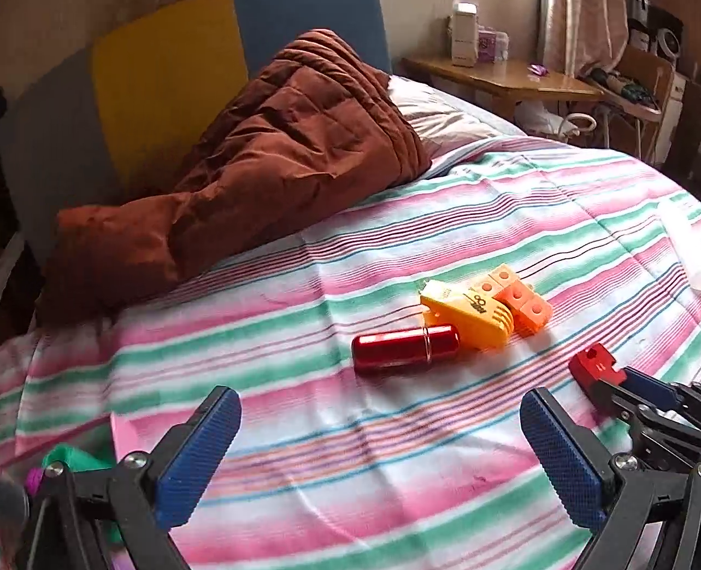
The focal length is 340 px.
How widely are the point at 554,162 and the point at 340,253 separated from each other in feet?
1.192

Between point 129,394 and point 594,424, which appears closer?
point 594,424

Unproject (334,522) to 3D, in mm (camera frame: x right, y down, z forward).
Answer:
(-12, 133, 155)

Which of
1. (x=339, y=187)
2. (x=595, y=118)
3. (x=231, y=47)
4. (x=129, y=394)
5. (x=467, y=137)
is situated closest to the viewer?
(x=129, y=394)

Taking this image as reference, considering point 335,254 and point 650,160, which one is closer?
point 335,254

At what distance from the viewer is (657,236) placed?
0.285 meters

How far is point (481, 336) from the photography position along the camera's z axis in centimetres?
21.9

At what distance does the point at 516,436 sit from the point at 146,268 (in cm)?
32.8

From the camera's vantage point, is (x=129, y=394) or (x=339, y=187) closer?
(x=129, y=394)

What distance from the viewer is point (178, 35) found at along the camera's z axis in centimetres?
54.5

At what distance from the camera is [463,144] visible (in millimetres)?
448

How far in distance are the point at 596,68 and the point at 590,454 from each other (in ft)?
5.846

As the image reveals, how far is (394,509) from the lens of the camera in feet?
0.516

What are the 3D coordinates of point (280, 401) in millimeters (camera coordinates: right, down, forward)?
(-48, 78, 213)

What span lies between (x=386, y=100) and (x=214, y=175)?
0.253 meters

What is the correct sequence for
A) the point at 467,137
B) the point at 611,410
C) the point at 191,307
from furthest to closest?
the point at 467,137 → the point at 191,307 → the point at 611,410

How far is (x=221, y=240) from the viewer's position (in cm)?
29.8

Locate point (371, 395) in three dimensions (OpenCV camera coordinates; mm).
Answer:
(13, 72, 211)

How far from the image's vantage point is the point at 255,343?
0.816ft

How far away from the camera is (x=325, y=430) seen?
0.646ft

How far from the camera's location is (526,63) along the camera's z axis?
3.235ft

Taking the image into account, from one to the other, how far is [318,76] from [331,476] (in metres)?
0.456

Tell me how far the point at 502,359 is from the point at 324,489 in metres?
0.151
